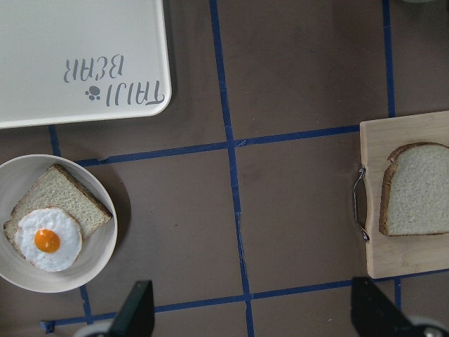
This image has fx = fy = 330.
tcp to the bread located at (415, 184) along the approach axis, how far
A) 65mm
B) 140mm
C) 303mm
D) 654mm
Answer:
C
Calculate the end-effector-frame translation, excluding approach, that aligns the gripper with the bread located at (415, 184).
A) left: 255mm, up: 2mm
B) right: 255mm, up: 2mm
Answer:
B
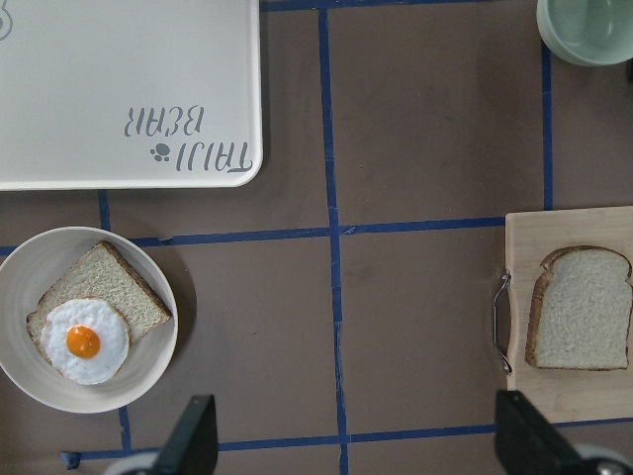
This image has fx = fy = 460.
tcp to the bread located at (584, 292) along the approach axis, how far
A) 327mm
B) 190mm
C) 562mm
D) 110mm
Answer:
A
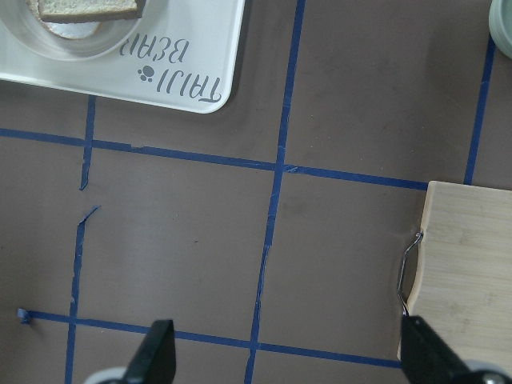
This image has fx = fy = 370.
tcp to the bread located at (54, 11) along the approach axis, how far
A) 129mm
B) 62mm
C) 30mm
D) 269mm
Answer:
D
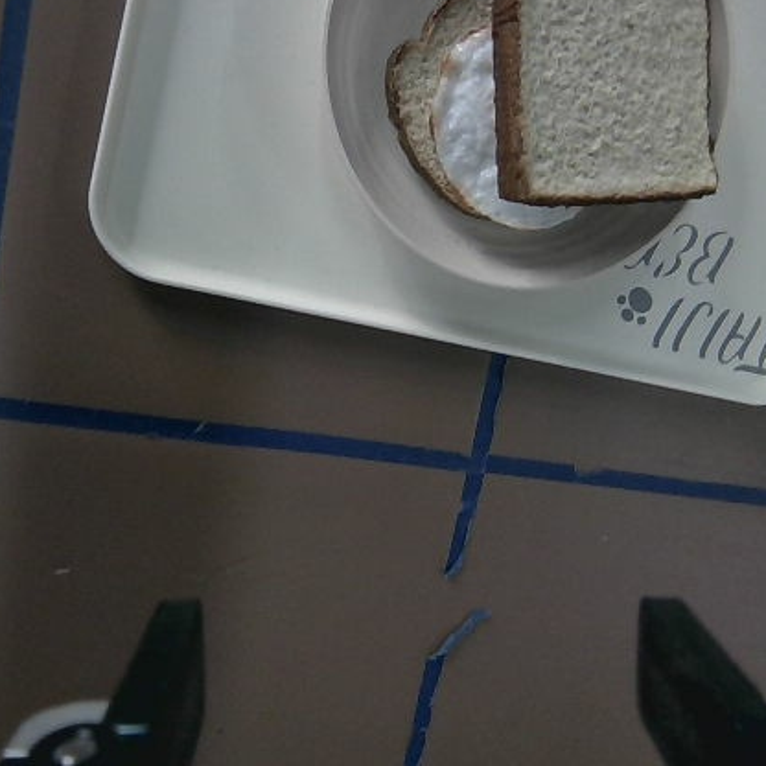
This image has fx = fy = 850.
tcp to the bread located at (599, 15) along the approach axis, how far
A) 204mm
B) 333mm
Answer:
A
